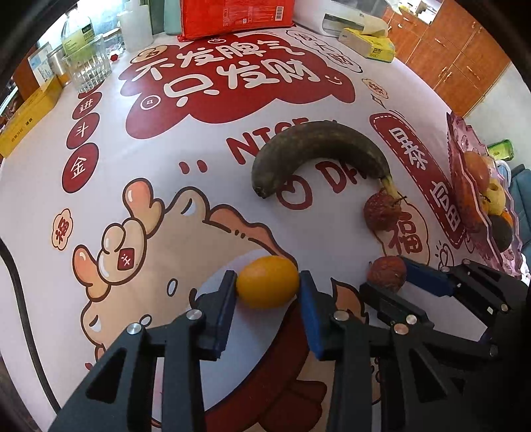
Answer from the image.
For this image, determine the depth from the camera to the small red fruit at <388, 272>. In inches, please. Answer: About 4.6 in.
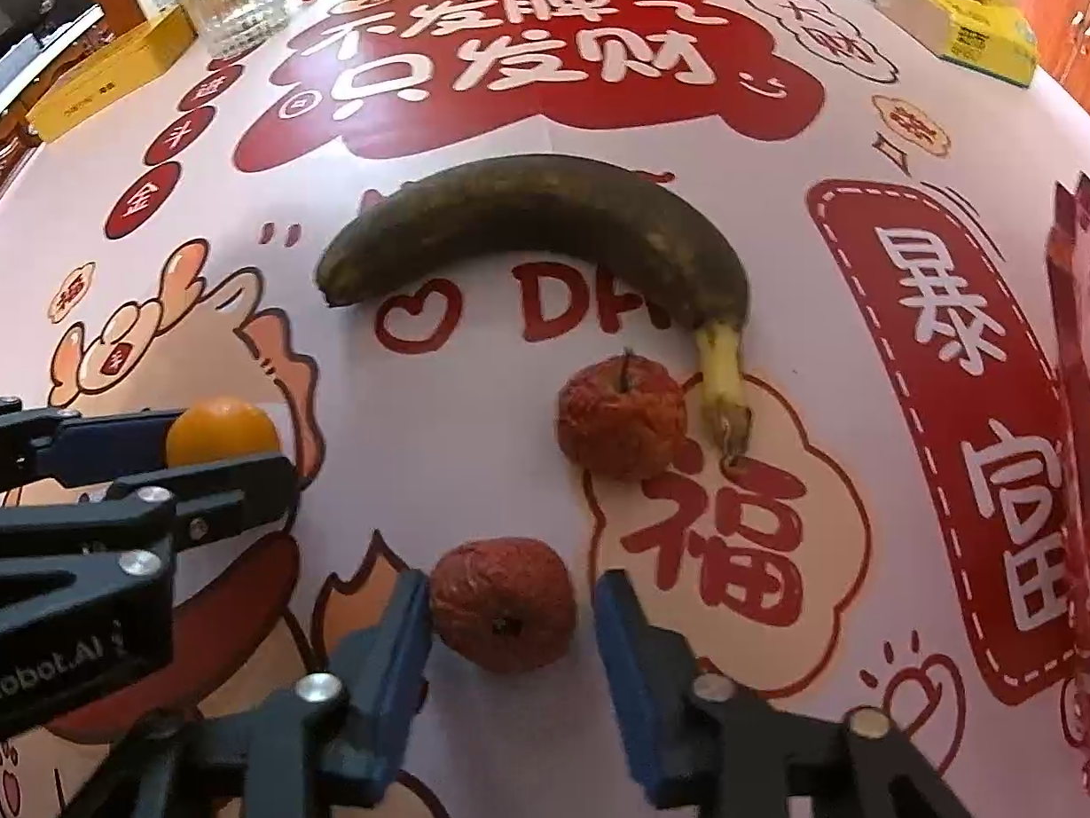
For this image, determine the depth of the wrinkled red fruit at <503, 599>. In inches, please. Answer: About 4.1 in.
